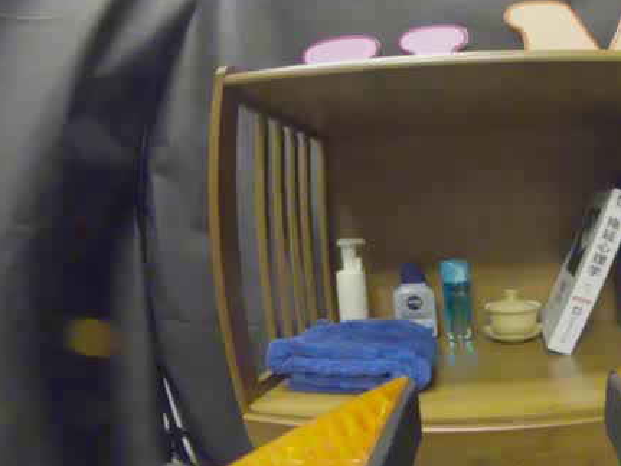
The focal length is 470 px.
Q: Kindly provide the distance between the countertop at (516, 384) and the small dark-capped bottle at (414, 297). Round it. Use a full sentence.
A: distance from the countertop at (516, 384) to the small dark-capped bottle at (414, 297) is roughly 26 cm
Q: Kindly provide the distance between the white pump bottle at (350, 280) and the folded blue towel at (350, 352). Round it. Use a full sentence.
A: distance from the white pump bottle at (350, 280) to the folded blue towel at (350, 352) is roughly 22 cm
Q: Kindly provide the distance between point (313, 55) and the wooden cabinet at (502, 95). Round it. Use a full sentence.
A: distance from point (313, 55) to the wooden cabinet at (502, 95) is roughly 46 cm
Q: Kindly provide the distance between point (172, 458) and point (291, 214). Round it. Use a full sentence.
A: distance from point (172, 458) to point (291, 214) is roughly 66 cm
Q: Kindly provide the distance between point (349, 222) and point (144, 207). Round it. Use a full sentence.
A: distance from point (349, 222) to point (144, 207) is roughly 43 cm
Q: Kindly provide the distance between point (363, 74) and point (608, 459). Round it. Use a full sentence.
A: distance from point (363, 74) to point (608, 459) is roughly 50 cm
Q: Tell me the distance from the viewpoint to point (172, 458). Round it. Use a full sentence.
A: Seen from the camera, point (172, 458) lies at a depth of 86 cm.
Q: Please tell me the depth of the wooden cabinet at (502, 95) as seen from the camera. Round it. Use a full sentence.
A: Looking through the camera, the wooden cabinet at (502, 95) is about 49 cm away.
